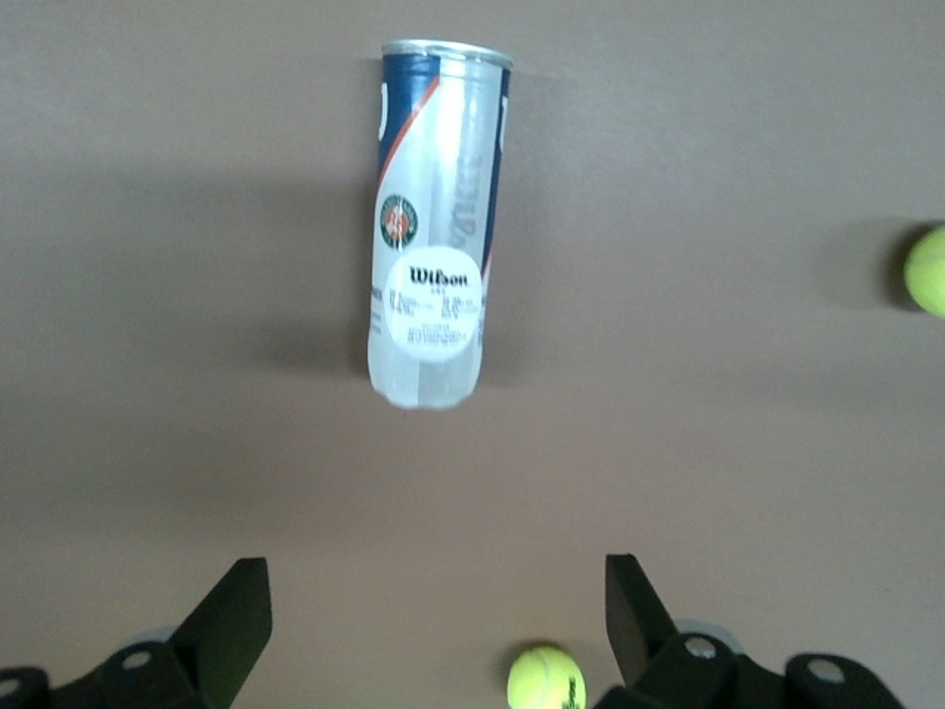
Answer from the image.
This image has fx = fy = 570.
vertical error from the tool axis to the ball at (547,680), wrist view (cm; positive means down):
24.4
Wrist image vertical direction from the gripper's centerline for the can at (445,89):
up
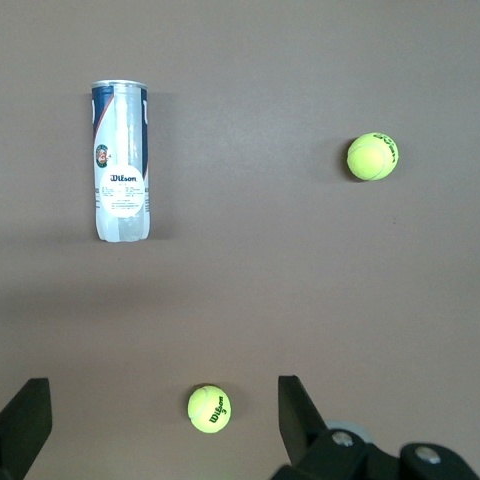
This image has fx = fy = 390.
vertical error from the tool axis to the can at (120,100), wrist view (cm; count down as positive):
-20.0
